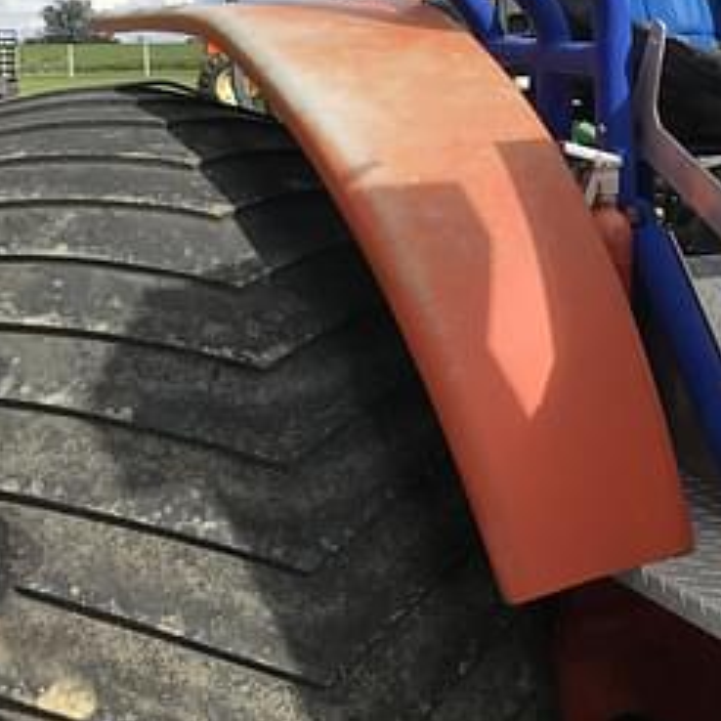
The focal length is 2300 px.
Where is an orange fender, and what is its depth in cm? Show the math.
Location: (479, 274)
Edges: (320, 10), (643, 561)
Apparent span = √((643 - 320)² + (561 - 10)²) = 639 px
Real span ≈ 71.2 cm
Distance from the camera = focal length × real span / apparent span = 2300 × 71.2 / 639 = 256.3 cm
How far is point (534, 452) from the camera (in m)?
2.48
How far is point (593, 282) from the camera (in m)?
2.61
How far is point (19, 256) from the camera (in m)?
2.55
